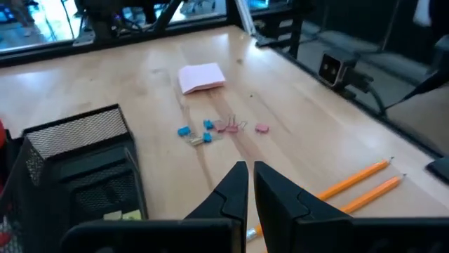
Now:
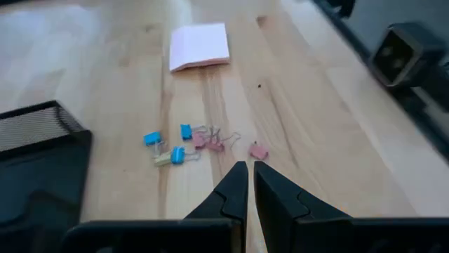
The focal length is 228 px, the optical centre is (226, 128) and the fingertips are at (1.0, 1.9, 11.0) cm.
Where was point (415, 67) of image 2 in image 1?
[343, 71]
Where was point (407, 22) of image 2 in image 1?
[332, 48]
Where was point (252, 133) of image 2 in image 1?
[254, 121]
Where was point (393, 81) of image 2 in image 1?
[334, 83]
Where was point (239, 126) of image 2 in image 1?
[244, 118]
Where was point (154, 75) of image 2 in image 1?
[170, 97]
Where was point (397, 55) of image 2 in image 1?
[332, 67]
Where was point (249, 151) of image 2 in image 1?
[256, 128]
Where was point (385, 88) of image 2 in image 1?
[330, 88]
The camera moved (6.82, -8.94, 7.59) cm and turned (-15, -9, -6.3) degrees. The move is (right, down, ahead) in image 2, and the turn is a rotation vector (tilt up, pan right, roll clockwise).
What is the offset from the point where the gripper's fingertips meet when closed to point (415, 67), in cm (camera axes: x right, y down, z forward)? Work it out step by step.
Same point in image 1: (343, 71)
Lens distortion: small
Corrected for the turn = (343, 71) rotated by (15, 9, 6.3) degrees = (420, 10)
Disparity in y = 10 - 67 = -57 px
Pixels from centre = 10 - 128 = -118 px
Depth = (focal length * move down - pixels from centre * move ahead) / disparity = (228 * (-8.94) - (-118) * 7.59) / (-57) = (-2038.32 - (-895.62)) / (-57) = -1142.7 / (-57) = 20.0 cm
Right of the camera: about 16.9 cm
Down from the camera: about -5.5 cm
From the fingertips = (right, down, depth) - fingertips = (16.9, -5.5, 20.0) - (1.0, 1.9, 11.0) = (15.9, -7.4, 9.0) cm
Would closing now pinch that exact spot? no
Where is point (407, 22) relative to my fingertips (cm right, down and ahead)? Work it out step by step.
Same point in image 1: (332, 48)
Lens distortion: small
Corrected for the turn = (332, 48) rotated by (15, 9, 6.3) degrees = (414, -23)
Disparity in y = -23 - 22 = -45 px
Pixels from centre = -23 - 128 = -151 px
Depth = (focal length * move down - pixels from centre * move ahead) / disparity = (228 * (-8.94) - (-151) * 7.59) / (-45) = (-2038.32 - (-1146.09)) / (-45) = -892.23 / (-45) = 19.8 cm
Right of the camera: about 15.9 cm
Down from the camera: about -9.4 cm
From the fingertips = (right, down, depth) - fingertips = (15.9, -9.4, 19.8) - (1.0, 1.9, 11.0) = (14.9, -11.3, 8.8) cm
Would closing now pinch that exact spot? no
